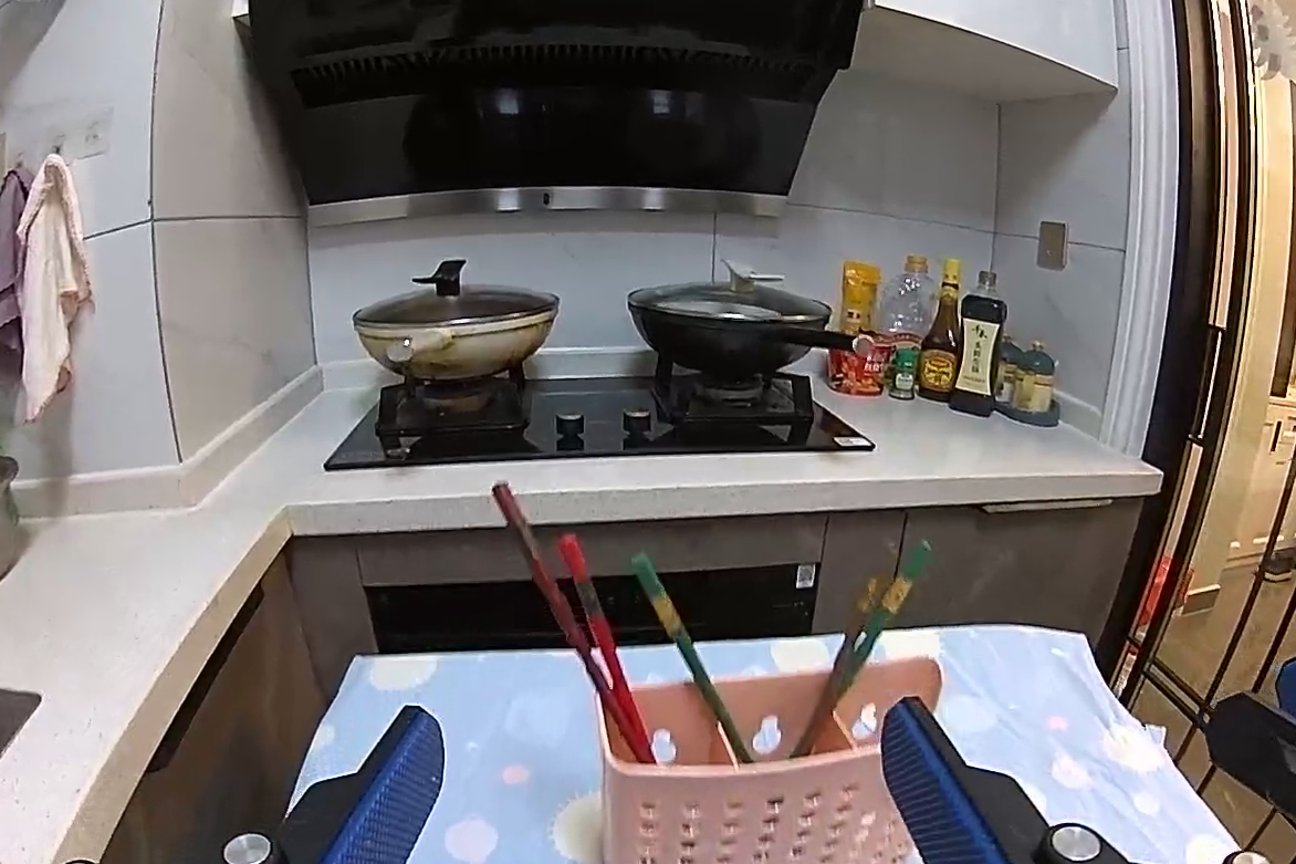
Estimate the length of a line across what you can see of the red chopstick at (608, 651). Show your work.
Physical size ≈ 11.0 cm
Endpoints: (565, 534), (643, 747)
Size in pixels = √((643 − 565)² + (747 − 534)²) = 227 px
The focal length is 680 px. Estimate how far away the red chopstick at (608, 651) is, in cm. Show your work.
Distance = focal length × physical size / size in pixels = 680 × 11.0 / 227 = 33.0 cm
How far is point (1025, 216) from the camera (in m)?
1.18
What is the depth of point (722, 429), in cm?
98.6
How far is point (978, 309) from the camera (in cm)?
108.6
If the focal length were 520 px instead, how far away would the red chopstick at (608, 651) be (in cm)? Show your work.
Distance = focal length × physical size / size in pixels = 520 × 11.0 / 227 = 25.2 cm
